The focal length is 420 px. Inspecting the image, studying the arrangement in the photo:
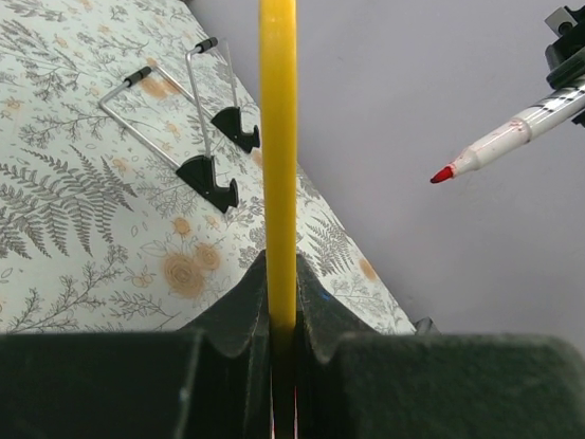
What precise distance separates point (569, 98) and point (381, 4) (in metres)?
0.60

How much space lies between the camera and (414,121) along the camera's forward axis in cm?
65.5

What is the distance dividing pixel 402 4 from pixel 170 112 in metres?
0.40

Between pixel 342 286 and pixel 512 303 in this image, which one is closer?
pixel 342 286

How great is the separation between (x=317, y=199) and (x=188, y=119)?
250mm

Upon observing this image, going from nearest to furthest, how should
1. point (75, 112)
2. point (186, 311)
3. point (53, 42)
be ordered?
1. point (186, 311)
2. point (75, 112)
3. point (53, 42)

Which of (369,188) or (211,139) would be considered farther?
(369,188)

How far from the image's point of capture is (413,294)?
0.71 meters

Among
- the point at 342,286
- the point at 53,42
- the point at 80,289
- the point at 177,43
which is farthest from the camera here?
the point at 177,43

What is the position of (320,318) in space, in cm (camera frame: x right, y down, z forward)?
(0.6, 2.1, 8.8)

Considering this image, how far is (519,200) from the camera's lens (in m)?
0.61

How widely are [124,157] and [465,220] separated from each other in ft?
1.67

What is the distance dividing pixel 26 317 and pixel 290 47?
264 millimetres

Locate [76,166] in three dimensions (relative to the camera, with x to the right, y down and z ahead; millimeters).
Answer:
(-183, -45, 347)

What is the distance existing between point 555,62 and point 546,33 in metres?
0.48

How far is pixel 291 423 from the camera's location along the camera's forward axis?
0.327 ft

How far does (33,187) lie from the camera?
30.4 cm

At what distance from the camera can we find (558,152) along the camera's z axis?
0.58 meters

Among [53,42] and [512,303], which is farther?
[512,303]

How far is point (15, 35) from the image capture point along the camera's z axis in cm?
38.1

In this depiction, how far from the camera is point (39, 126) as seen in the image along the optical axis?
342 mm

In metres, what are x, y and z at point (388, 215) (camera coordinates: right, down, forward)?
(0.162, -0.008, 0.701)

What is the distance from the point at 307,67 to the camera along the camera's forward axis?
71.7 centimetres
